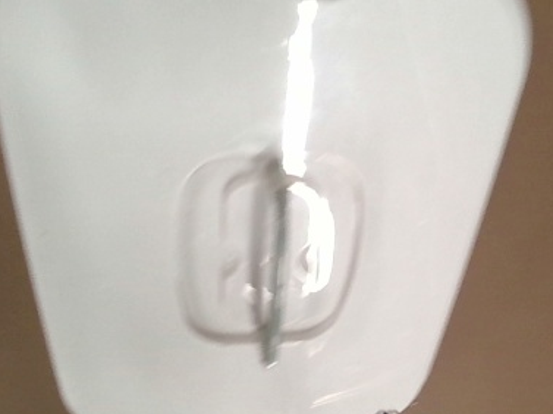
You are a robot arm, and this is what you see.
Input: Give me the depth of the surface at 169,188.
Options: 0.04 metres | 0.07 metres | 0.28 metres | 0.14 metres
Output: 0.28 metres
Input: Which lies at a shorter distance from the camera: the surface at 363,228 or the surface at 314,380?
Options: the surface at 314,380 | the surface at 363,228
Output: the surface at 363,228
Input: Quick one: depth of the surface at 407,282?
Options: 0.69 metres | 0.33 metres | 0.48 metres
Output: 0.33 metres
